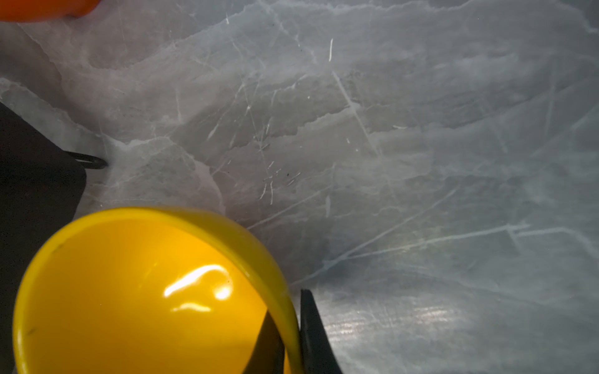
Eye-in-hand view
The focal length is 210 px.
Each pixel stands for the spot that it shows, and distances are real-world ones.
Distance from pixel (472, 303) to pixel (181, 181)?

17.8 centimetres

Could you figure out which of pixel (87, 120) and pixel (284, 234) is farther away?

Pixel (87, 120)

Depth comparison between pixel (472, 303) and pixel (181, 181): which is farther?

Pixel (181, 181)

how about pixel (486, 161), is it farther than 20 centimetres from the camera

No

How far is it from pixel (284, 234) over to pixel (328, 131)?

6.2 centimetres

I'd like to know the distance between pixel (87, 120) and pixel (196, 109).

9.6 centimetres

